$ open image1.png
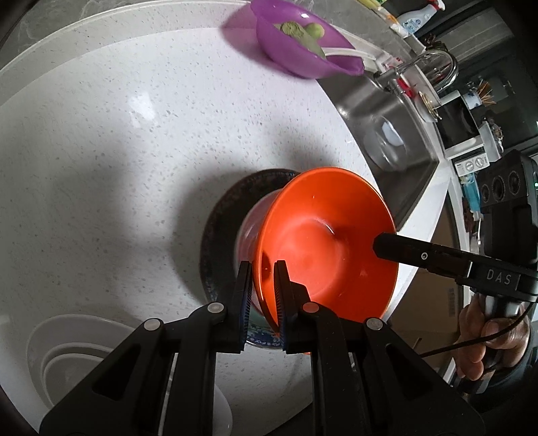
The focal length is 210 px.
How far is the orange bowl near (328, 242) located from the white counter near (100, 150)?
From the orange bowl near (328, 242) to the white counter near (100, 150) it is 202 millimeters.
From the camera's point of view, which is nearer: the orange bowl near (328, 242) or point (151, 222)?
Between the orange bowl near (328, 242) and point (151, 222), the one that comes first in depth is point (151, 222).
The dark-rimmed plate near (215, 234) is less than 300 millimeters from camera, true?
yes
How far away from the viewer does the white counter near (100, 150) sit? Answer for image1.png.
From where the picture was taken, the white counter near (100, 150) is about 122 millimeters away.
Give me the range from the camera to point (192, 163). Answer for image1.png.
The distance between the lens and point (192, 163) is 157 millimeters.
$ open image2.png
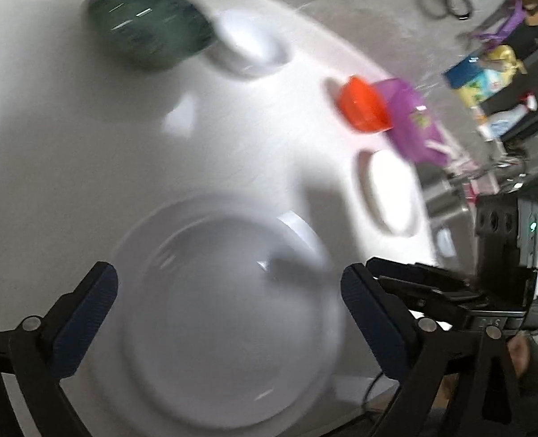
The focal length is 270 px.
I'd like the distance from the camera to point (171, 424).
The distance between the lens and point (171, 424) is 154 millimeters.
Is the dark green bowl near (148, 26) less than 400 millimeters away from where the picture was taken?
yes
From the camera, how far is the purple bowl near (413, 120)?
In camera coordinates, the purple bowl near (413, 120) has a depth of 462 millimeters.
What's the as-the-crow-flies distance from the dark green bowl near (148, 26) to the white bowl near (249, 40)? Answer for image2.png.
Measured in 3D, the distance from the dark green bowl near (148, 26) to the white bowl near (249, 40) is 170 millimeters.
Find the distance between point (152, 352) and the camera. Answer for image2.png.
Along the camera's viewing axis, point (152, 352) is 165 millimeters out.
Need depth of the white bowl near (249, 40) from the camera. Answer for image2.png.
Measured from the camera, the white bowl near (249, 40) is 344 millimeters away.
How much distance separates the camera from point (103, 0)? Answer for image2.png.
Point (103, 0) sits 182 millimeters from the camera.
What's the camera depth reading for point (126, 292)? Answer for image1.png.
Relative to the camera, point (126, 292) sits at a depth of 116 millimeters.
